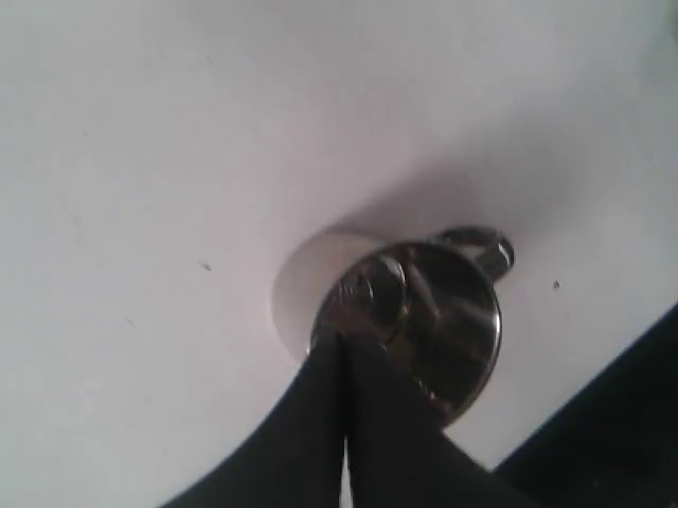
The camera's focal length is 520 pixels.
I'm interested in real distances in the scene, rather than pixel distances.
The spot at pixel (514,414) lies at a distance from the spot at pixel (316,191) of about 177 millimetres.
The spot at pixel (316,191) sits 264 millimetres from the camera.
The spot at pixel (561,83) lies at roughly 308 millimetres from the camera.
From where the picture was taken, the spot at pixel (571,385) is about 320 millimetres away.
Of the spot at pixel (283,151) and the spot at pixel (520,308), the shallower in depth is the spot at pixel (283,151).
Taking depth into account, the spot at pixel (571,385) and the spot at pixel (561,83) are 181 millimetres apart.
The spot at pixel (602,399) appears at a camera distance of 329 millimetres.
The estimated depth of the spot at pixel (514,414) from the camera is 307 millimetres.
